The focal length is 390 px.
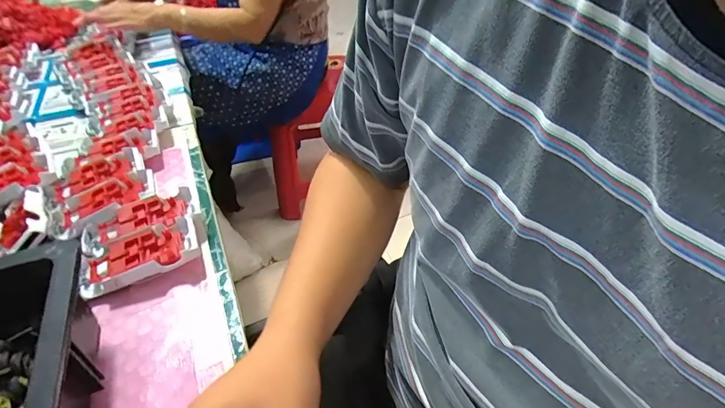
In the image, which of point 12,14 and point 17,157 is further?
point 12,14

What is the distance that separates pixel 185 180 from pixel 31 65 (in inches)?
18.80

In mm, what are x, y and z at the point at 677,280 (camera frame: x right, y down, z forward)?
(140, 34, 175)

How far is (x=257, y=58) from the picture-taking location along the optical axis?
1.058 meters

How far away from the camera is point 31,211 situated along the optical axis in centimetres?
43.3

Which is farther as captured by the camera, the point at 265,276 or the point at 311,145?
the point at 311,145

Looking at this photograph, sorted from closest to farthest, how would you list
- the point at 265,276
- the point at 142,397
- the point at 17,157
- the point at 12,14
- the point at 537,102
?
the point at 537,102
the point at 142,397
the point at 17,157
the point at 12,14
the point at 265,276

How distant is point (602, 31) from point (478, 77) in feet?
0.214

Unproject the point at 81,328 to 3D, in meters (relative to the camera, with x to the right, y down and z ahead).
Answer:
(-0.261, 0.115, 0.363)

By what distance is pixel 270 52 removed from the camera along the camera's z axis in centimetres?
107.1

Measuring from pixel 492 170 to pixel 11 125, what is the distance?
700 millimetres

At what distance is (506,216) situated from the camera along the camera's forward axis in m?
0.235

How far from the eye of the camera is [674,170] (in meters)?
0.164

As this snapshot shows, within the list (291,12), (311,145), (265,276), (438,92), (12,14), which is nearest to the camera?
(438,92)

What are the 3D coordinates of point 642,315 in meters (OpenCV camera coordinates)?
(0.141, 0.056, 0.198)

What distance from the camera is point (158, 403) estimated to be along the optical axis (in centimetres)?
33.3

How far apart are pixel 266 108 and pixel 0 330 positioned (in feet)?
3.030

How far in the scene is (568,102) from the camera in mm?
191

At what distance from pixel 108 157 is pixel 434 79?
1.532ft

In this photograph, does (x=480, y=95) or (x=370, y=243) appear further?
(x=370, y=243)

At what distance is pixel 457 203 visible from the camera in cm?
26.3

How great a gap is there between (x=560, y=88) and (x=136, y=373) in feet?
1.303

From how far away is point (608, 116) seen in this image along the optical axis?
0.183m
